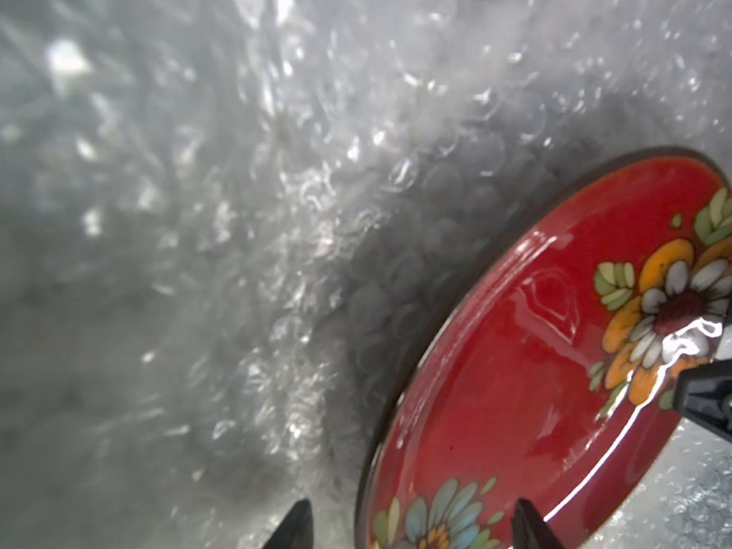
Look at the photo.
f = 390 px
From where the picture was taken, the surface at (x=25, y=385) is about 7.0 centimeters away.
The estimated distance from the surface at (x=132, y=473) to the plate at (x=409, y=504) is 6.9 centimeters.
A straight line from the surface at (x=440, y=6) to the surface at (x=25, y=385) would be 9.6 centimeters long.
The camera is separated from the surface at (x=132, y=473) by 8.3 centimeters.
